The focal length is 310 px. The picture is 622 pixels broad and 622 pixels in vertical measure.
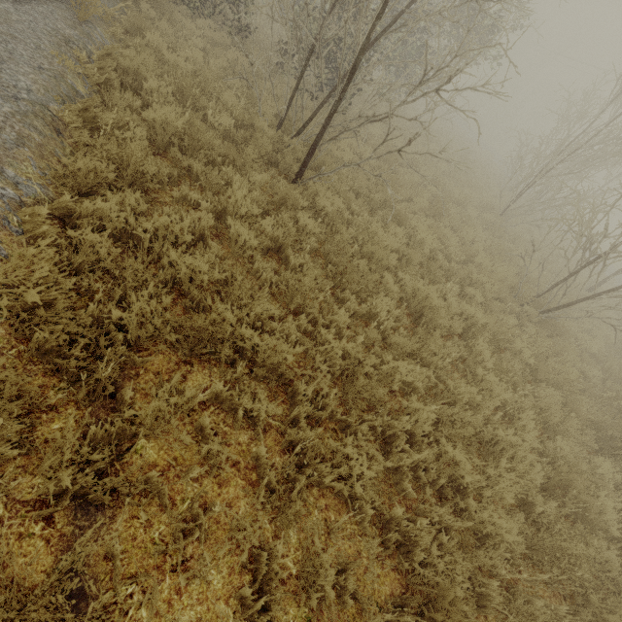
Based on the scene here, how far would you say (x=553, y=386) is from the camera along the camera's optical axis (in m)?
6.66

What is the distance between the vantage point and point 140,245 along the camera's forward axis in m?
3.92

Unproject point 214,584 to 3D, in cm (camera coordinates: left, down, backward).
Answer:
(73, 208, -236)

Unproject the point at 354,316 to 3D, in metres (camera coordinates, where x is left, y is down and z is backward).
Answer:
(-0.71, 0.09, -5.10)

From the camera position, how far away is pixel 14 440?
2.07 m

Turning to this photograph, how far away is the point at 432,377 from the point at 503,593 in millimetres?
2512

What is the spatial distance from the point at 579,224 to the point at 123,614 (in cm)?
919

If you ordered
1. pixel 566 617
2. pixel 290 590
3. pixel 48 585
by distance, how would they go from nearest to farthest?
pixel 48 585, pixel 290 590, pixel 566 617

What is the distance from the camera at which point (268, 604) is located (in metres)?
2.36

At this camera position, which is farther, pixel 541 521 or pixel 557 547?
pixel 541 521

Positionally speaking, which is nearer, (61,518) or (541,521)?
(61,518)

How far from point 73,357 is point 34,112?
333cm

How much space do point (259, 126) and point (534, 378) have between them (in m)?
8.32

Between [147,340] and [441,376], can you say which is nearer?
[147,340]

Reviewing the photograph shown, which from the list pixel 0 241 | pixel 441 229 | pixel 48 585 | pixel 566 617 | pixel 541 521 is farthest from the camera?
pixel 441 229

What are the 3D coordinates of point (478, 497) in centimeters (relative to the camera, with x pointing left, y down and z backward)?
(-228, 253, -422)

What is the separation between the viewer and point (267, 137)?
271 inches

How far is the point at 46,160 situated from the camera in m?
3.60

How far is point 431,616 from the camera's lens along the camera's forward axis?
8.27ft

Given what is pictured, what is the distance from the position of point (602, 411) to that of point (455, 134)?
25753 millimetres

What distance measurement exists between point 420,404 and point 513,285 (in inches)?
265

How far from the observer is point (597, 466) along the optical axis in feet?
17.6
